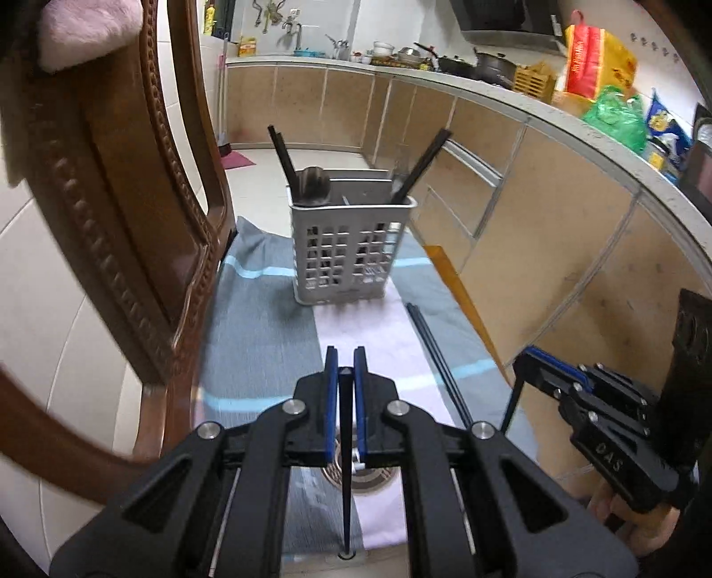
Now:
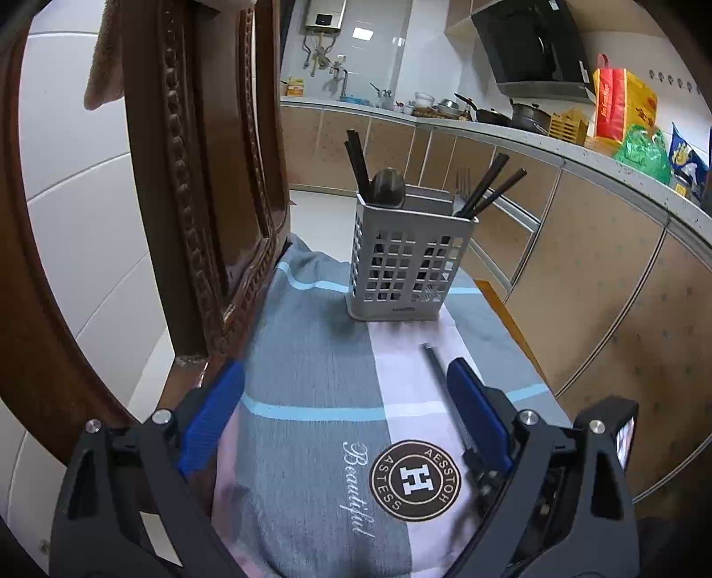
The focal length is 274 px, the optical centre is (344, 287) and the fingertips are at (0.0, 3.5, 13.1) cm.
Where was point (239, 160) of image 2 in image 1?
[163, 184]
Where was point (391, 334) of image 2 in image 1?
[336, 316]
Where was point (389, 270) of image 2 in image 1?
[325, 260]
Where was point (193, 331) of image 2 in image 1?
[149, 367]
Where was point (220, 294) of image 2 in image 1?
[166, 325]
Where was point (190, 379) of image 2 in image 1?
[156, 411]
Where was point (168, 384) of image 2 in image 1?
[142, 415]
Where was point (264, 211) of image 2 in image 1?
[198, 221]
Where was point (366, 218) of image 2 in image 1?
[294, 218]
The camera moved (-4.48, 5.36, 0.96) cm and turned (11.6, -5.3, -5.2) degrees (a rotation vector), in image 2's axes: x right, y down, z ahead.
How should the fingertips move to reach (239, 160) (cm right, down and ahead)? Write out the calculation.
Match in image 1: (163, 184)
Lens distortion: too large to triangulate
Estimated depth: about 21.5 cm
Right of the camera: about -9.5 cm
Down from the camera: about -11.4 cm
Offset = (right, down, depth) - fingertips = (-9.5, -11.4, 21.5) - (0.0, 3.5, 13.1) = (-9.5, -14.9, 8.4) cm
Would closing now pinch that exact spot? no
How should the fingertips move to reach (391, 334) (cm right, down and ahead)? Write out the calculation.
Match in image 1: (336, 316)
Lens distortion: small
With the camera's turn undone = (336, 316) rotated by (-11.6, 5.3, 5.2) degrees = (356, 374)
Parallax in y = 374 - 334 = 40 px
Pixels from centre = 374 - 287 = 87 px
Depth = (focal length * move down - pixels from centre * move ahead) / parallax = (274 * 5.36 - 87 * 0.96) / 40 = (1468.64 - 83.52) / 40 = 1385.12 / 40 = 34.6 cm
Right of the camera = (x - centre x) * depth / focal length = (391 - 344) * 34.6 / 274 = 5.9 cm
Down from the camera = (y - centre y) * depth / focal length = (334 - 287) * 34.6 / 274 = 5.9 cm
Offset = (right, down, depth) - fingertips = (5.9, 5.9, 34.6) - (0.0, 3.5, 13.1) = (5.9, 2.4, 21.5) cm
Would closing now pinch that exact spot? no
